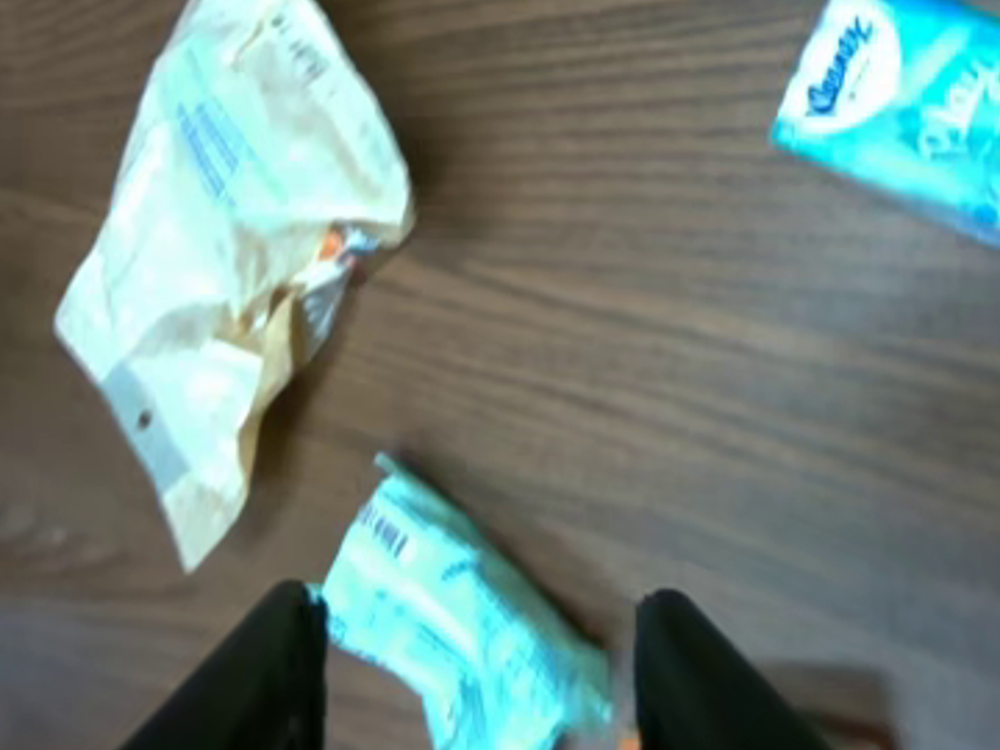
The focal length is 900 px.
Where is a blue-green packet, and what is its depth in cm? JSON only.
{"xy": [951, 106], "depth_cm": 22.3}
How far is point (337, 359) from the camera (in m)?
0.36
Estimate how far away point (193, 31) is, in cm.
31.0
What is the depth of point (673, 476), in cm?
29.3
